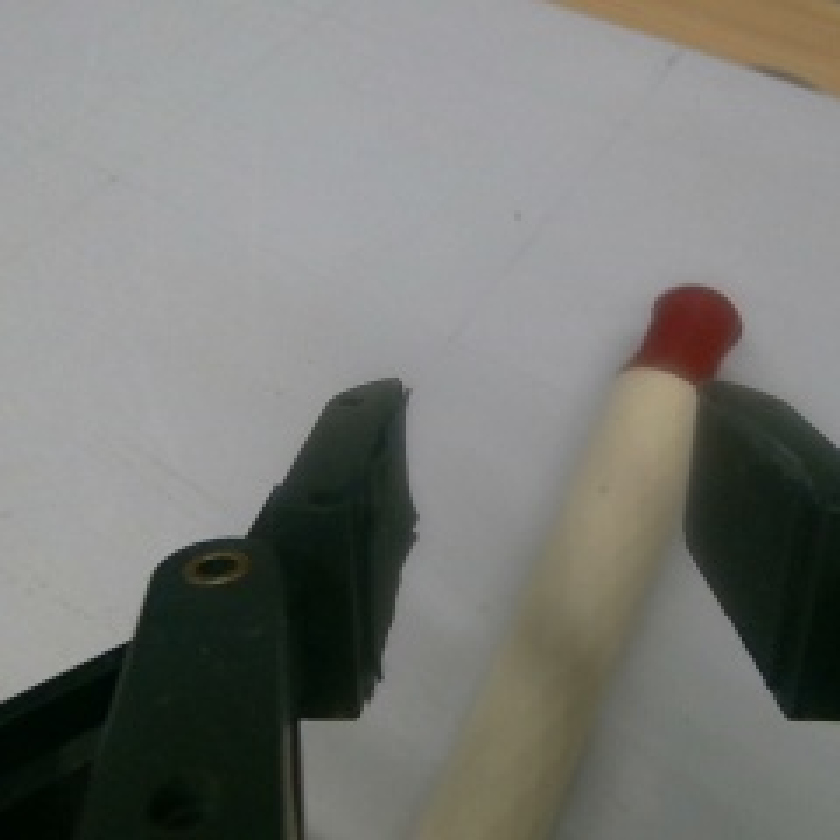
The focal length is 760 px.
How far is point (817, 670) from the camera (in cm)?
7.4
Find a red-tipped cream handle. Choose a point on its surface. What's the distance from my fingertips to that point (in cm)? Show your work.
Where the fingertips would meet: pixel (549, 464), depth ≈ 11.2 cm
Red-tipped cream handle: pixel (512, 761), depth ≈ 12.6 cm
Ahead = object depth − fingertip depth = 12.6 − 11.2 = 1.4 cm
Right of the fingertips ≈ -0.5 cm
Down from the fingertips ≈ 5.0 cm
Distance = √(ahead² + right² + down²) = √(1.4² + (-0.5)² + 5.0²) = 5.2 cm
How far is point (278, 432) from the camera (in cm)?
18.0
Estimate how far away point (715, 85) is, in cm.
25.1
